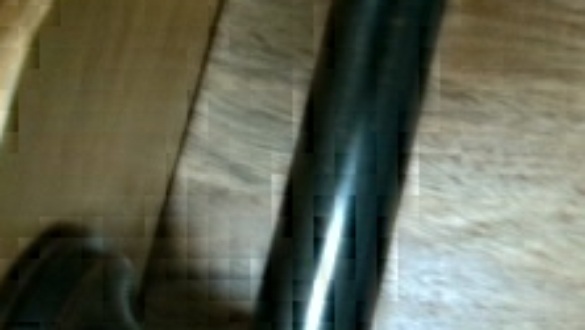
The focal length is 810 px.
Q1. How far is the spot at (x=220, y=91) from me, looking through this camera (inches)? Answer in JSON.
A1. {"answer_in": 8.7}

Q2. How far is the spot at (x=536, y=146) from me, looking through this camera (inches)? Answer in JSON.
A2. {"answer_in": 8.1}

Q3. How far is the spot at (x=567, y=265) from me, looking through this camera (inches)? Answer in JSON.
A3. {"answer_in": 8.0}

